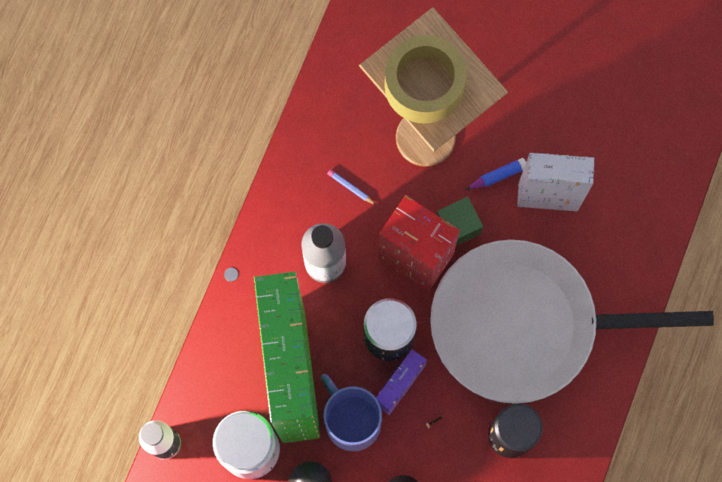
Answer this for the image: the cube at x=462, y=219 closer to the camera than the spot at pixel x=289, y=77? True or false?
Answer: true
the depth at the marker at x=499, y=174 in meters? Round it. Leave out the unit.
Answer: 2.2
Could you tell me how far apart the can at x=515, y=431 and the box at x=417, y=242 really are in meters? Round it. Leave out the unit.
Answer: 0.3
Where along the depth axis is the box at x=417, y=242, counting from the camera in meters? Round it. Leave out the unit.
Answer: 2.1
Depth of the spot at pixel x=269, y=435 from the viewer in meters? Round it. Leave out the unit.
Answer: 2.0
Can you measure the cube at x=462, y=219 to the spot at pixel x=269, y=435 in meters? Round it. Leave out the unit.
Answer: 0.4
